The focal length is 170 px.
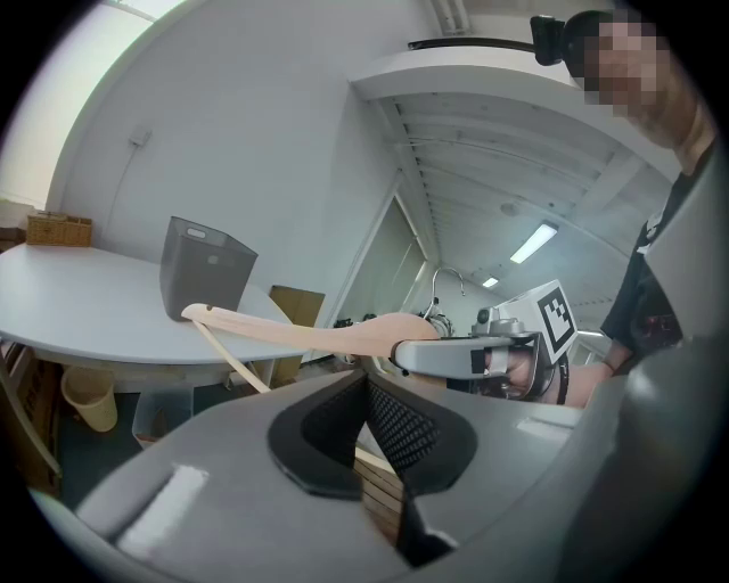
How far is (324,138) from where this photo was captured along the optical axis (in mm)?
1006

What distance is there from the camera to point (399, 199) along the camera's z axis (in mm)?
2496

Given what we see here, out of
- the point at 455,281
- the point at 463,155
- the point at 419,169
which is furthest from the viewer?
the point at 455,281

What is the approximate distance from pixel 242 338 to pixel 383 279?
9.831 feet

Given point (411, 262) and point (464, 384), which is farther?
point (411, 262)

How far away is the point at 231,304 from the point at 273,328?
1.607ft

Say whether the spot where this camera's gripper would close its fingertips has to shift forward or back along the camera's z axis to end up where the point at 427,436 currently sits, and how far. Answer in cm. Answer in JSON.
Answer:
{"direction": "back", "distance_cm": 6.1}

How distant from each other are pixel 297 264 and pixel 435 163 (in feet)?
6.705

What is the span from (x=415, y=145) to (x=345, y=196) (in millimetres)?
1029

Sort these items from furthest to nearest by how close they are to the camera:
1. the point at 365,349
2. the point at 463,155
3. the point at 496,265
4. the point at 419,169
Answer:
1. the point at 496,265
2. the point at 419,169
3. the point at 463,155
4. the point at 365,349

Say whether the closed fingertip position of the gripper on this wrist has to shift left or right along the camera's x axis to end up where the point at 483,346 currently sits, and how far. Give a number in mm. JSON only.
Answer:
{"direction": "right", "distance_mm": 92}

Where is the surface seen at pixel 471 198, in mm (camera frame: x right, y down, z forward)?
(1522, -1316, 2076)

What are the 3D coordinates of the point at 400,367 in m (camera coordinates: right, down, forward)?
(0.030, 0.067, 0.139)

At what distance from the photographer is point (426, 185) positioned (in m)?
2.304

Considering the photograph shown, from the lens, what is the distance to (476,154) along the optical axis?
1333 mm

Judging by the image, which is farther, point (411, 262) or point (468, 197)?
point (411, 262)

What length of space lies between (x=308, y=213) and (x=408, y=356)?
136.1 cm

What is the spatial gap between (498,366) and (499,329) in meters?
0.042

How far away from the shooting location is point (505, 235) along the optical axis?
2.371 metres

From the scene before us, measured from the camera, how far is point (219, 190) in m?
0.679

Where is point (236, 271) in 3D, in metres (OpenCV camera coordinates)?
(-0.389, -0.056, 0.449)

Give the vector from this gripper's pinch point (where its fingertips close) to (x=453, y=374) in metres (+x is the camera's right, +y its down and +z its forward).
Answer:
(0.066, 0.017, 0.016)

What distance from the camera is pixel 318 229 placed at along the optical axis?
1.387 m

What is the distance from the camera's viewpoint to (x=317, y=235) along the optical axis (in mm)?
1407

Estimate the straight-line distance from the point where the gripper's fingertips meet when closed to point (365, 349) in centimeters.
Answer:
3.9

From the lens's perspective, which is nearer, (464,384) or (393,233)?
(464,384)

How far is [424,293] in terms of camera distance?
4922 millimetres
